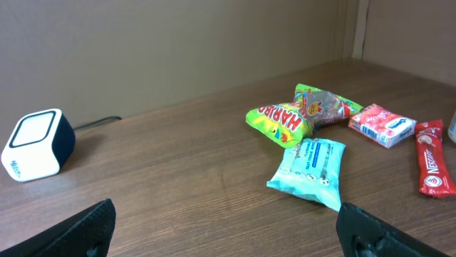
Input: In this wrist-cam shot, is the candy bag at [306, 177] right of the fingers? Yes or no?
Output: Yes
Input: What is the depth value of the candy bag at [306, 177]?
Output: The camera is 10.7 inches from the candy bag at [306, 177].
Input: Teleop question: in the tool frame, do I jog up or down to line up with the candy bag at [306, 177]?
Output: For pointing at the candy bag at [306, 177], the required vertical shift in the end effector's frame is down.
